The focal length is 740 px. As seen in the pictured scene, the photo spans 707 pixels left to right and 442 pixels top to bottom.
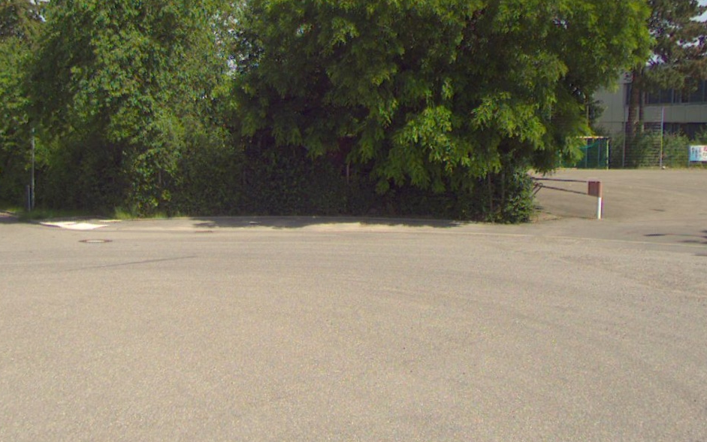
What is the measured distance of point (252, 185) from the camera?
22.4 meters

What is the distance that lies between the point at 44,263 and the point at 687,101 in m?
65.4

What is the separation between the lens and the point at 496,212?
71.1 feet

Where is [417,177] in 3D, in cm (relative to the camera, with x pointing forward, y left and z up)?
(2186, -174, 123)

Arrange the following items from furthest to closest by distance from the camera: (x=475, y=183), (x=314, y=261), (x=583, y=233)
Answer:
(x=475, y=183) > (x=583, y=233) > (x=314, y=261)

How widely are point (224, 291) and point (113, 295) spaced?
4.65 feet

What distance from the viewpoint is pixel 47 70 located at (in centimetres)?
2388

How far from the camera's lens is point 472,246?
50.4ft

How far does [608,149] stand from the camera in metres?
55.5

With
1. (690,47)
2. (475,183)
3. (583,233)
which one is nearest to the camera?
(583,233)

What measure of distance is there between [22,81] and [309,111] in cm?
1026

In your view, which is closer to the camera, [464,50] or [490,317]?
[490,317]

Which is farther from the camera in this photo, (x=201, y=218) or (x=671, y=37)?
(x=671, y=37)

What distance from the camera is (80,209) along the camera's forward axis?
25614 mm

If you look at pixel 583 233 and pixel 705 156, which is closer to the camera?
pixel 583 233

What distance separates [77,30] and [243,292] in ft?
53.2

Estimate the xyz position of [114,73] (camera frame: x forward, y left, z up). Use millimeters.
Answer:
(21872, 7369, 4384)

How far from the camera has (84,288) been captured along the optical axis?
8887 millimetres

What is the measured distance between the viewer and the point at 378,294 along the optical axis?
943cm

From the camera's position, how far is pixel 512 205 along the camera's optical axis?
70.6 feet

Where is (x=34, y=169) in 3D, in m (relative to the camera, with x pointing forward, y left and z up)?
(35.45, 16.16, 2.45)

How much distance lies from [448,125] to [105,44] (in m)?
10.7

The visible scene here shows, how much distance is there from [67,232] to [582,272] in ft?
36.9
